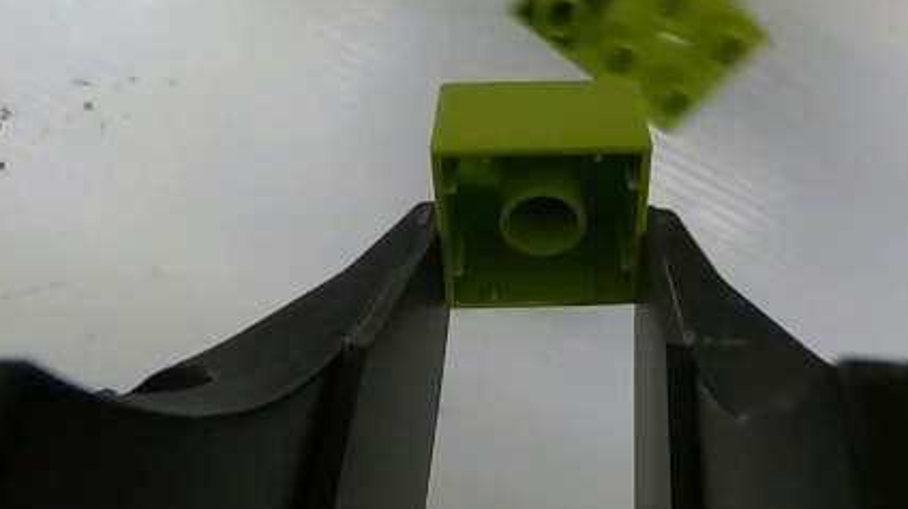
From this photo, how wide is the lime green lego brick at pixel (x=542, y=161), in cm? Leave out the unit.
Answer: 3.3
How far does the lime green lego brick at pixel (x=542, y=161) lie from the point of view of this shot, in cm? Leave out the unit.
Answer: 13.6
